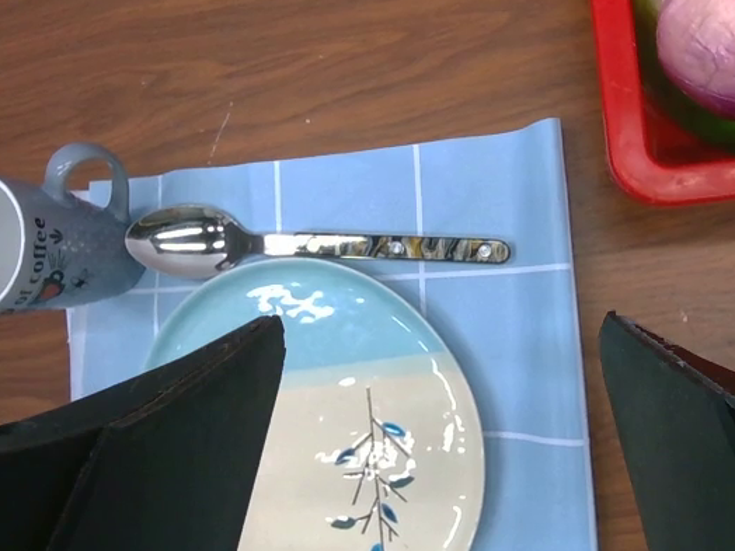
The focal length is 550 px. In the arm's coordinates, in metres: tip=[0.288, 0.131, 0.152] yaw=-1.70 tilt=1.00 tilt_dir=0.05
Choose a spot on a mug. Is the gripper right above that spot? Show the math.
Mug: pixel (58, 254)
Where the gripper would land: (512, 324)
Offset right in the picture ≈ -0.208 m
Offset up in the picture ≈ 0.033 m
Picture right, in the arm's axes = (cos(yaw), sin(yaw)) = (cos(-1.70), sin(-1.70)) = (-0.129, -0.992)
Picture up, in the arm's axes = (-sin(yaw), cos(yaw)) = (0.992, -0.129)
Move = offset right × picture right + offset up × picture up = -0.208 × (-0.129, -0.992) + 0.033 × (0.992, -0.129) = (0.060, 0.202) m
Goal = tip + move = (0.288, 0.131) + (0.060, 0.202) = (0.348, 0.333) m
Distance to move = √(0.060² + 0.202²) = 0.211 m
Lined up (within 0.02 m)? 0.211 ≥ 0.02, so no
